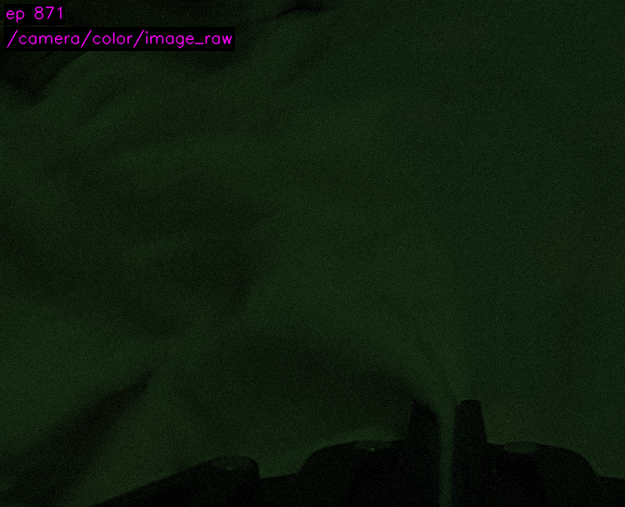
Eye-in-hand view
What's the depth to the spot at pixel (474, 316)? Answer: 302 millimetres
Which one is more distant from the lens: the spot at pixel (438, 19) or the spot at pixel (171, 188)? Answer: the spot at pixel (438, 19)
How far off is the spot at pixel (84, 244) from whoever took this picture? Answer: 266 millimetres
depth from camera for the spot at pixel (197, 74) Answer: 311 millimetres
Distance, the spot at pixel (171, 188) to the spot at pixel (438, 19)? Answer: 370 millimetres
